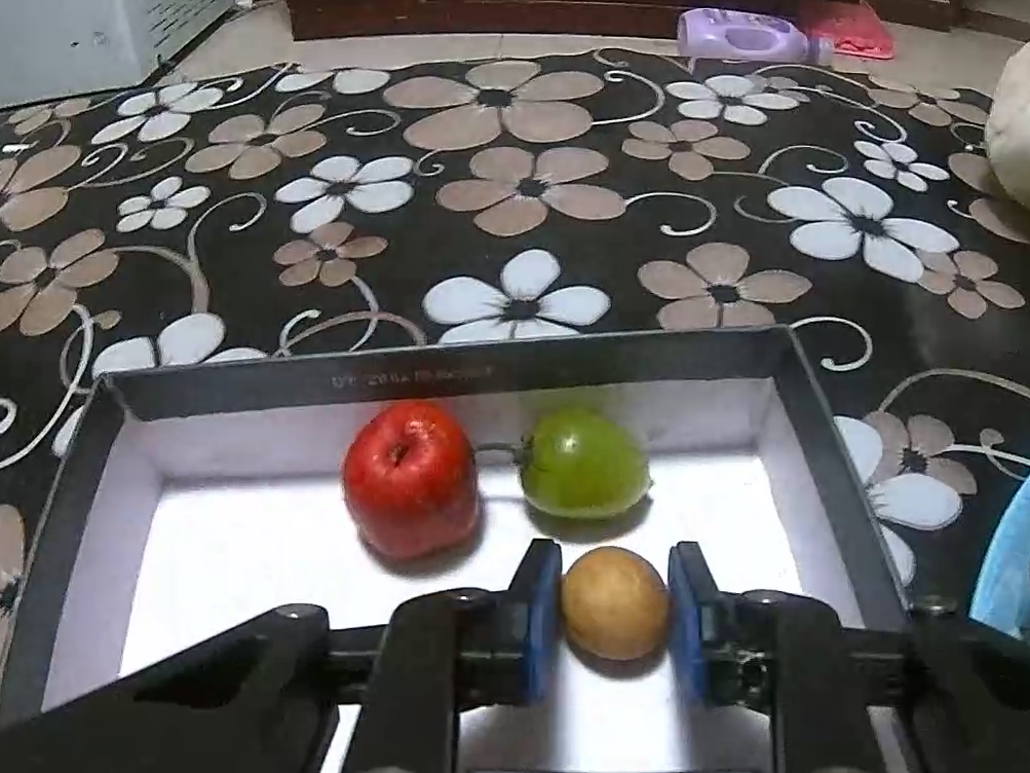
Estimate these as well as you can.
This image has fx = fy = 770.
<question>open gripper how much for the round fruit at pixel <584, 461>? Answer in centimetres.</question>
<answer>3.1 centimetres</answer>
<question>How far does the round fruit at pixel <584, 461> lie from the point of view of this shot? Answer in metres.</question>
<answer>0.177 metres</answer>
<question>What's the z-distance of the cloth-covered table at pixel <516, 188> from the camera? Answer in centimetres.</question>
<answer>30.0 centimetres</answer>
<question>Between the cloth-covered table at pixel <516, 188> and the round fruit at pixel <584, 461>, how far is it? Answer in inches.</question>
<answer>6.3 inches</answer>
